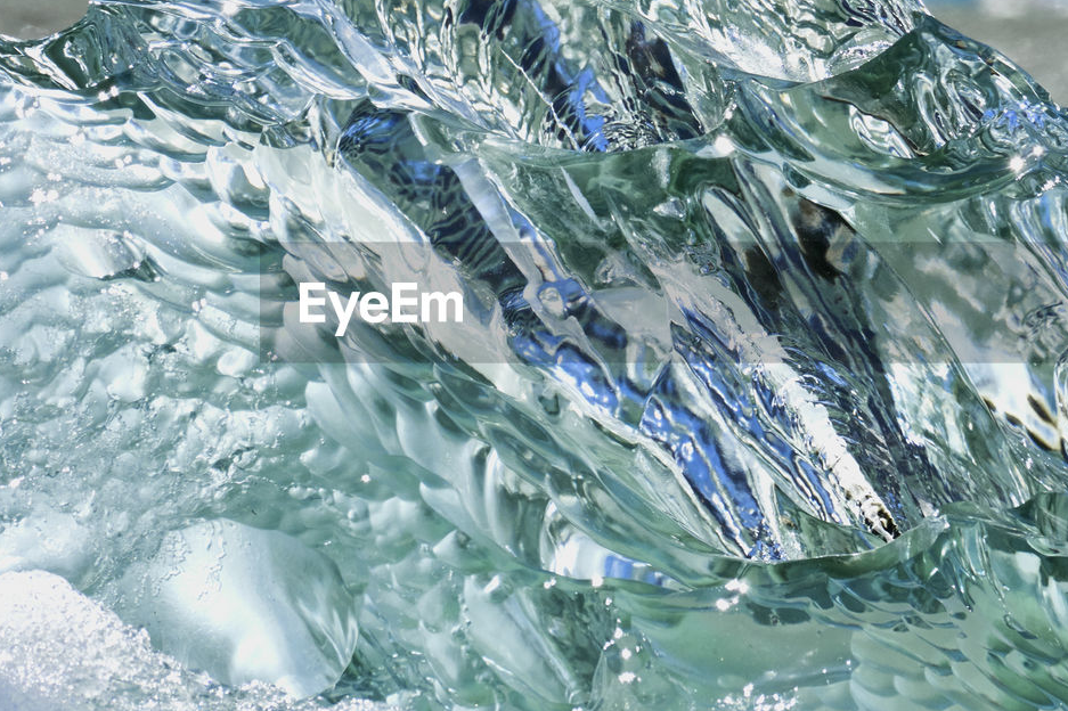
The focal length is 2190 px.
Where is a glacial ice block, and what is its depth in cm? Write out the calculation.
Location: (245, 607)
Edges: (132, 572), (353, 642)
Size in the image = √((353 − 132)² + (642 − 572)²) = 232 px
True size ≈ 22.0 cm
Depth = focal length × true size / size in the image = 2190 × 22.0 / 232 = 207.7 cm
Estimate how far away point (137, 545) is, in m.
2.096
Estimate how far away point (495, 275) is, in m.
2.082
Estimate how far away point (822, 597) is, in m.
1.979
